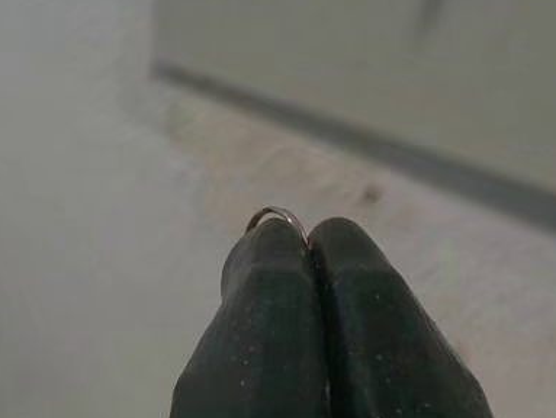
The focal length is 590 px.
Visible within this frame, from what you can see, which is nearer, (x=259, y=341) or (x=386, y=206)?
(x=259, y=341)

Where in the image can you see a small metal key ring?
[275, 211]

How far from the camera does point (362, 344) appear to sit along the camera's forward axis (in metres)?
0.065

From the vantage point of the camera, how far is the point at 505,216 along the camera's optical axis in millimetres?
129

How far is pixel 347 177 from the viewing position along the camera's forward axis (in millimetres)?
151

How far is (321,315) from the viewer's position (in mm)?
73

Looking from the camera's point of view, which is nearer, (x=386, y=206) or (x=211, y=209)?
(x=386, y=206)

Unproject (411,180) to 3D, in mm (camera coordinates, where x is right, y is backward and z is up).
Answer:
(31, -140, 7)

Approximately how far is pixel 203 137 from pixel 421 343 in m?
0.124

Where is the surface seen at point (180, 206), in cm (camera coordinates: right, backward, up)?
(-3.3, -19.7, 0.1)

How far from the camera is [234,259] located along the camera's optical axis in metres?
0.091

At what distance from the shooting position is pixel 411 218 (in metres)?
0.144

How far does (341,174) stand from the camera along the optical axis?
0.498 feet

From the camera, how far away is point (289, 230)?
10.3 cm

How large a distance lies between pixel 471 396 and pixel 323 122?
3.72 inches

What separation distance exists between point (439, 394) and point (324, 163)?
97mm

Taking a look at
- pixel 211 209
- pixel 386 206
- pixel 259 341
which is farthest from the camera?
pixel 211 209
